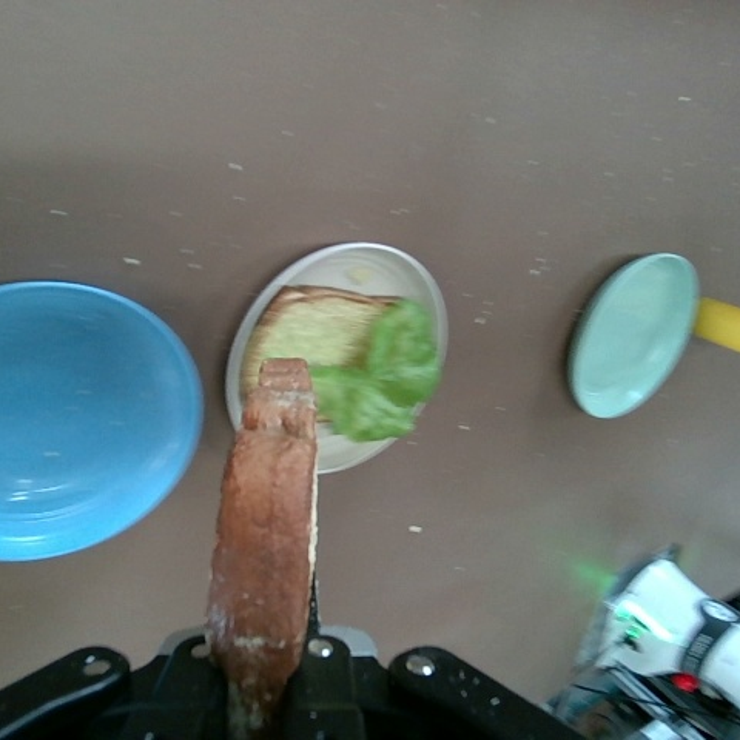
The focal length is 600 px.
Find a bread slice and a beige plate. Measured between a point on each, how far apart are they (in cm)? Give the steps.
Bread slice: at (265, 531), depth ≈ 10.9 cm
Beige plate: at (364, 269), depth ≈ 47.4 cm
Offset across the image ≈ 12.4 cm
Depth offset = 47.4 - 10.9 = 36.5 cm
Total distance = √(offset across the image² + depth offset²) = √(12.4² + 36.5²) = 38.5 cm
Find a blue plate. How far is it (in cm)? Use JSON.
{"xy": [28, 417], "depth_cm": 38.9}
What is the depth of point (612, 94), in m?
0.537
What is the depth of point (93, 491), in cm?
43.2
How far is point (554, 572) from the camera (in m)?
0.853
